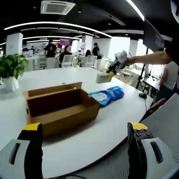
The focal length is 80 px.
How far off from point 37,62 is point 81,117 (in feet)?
11.019

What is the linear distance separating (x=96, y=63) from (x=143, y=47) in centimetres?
330.2

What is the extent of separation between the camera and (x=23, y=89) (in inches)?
18.55

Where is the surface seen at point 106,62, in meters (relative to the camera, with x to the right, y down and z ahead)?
(1.078, -1.656, 4.581)

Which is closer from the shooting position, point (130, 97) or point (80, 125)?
point (80, 125)

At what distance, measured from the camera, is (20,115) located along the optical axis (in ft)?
0.863

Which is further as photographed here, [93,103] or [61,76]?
[61,76]

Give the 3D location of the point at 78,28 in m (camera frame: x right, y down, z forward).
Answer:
(-0.733, -4.398, 4.448)

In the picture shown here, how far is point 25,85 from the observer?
526 mm

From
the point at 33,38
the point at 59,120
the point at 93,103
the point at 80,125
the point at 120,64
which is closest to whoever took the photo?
the point at 59,120

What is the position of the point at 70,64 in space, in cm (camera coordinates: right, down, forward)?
(-71.5, -93.7, 286.3)

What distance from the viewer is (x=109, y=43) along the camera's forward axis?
527.2cm

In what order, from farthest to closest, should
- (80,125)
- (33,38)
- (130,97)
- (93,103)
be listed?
1. (33,38)
2. (130,97)
3. (93,103)
4. (80,125)

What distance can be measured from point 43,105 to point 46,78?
473mm

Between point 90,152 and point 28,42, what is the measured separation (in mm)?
7442

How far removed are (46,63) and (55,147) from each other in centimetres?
315.0

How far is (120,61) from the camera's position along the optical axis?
434 millimetres

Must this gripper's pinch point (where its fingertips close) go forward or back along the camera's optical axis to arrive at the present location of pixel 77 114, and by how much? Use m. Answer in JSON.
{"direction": "forward", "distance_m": 0.139}

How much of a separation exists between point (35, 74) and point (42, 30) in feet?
19.532

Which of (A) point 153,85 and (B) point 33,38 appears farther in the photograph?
(B) point 33,38

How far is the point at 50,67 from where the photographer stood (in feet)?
8.724

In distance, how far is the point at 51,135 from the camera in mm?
231

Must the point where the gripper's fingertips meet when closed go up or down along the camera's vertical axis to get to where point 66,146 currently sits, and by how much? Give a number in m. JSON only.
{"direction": "down", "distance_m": 0.151}

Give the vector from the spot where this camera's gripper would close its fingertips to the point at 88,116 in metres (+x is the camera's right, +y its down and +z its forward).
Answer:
(0.004, 0.059, 0.187)

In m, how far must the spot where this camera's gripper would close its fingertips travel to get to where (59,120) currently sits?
0.138

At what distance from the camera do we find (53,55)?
2525 millimetres

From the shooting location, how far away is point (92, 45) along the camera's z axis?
19.559ft
